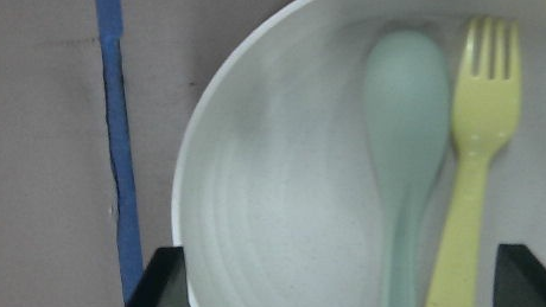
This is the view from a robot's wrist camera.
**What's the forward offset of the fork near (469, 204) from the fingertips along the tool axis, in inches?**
About 2.8 inches along the axis.

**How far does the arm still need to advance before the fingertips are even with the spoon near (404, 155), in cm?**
Estimated 7.2 centimetres.

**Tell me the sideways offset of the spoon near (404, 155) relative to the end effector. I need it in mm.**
My estimate is 29 millimetres right.

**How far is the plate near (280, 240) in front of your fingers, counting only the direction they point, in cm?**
8.0 centimetres forward.

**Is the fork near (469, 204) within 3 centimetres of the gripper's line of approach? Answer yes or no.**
No.

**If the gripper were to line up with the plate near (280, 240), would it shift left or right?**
Left, no doubt.

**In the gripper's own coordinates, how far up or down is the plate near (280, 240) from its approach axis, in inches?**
Shift 1.1 inches down.

